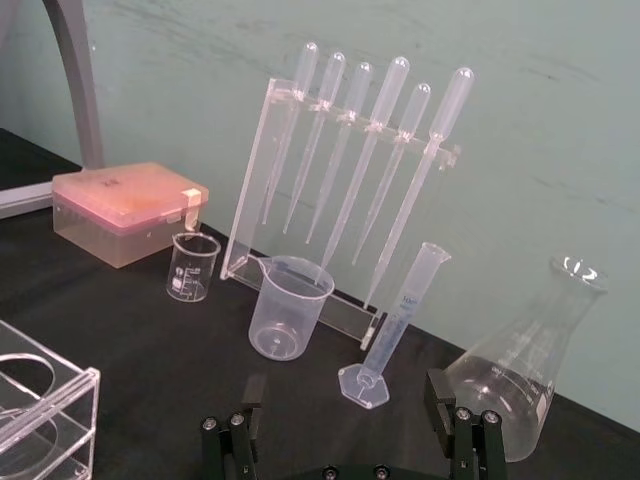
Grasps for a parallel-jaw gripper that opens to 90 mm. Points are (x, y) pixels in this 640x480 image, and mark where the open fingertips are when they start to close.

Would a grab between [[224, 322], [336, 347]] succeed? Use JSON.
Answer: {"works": false, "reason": "slips"}

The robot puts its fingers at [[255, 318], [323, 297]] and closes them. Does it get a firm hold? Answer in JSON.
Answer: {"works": false, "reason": "blocked"}

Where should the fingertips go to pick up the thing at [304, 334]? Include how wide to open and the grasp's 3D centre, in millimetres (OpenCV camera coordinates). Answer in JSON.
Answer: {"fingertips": [[234, 287], [334, 322]], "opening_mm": 84, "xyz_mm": [-31, 46, 312]}

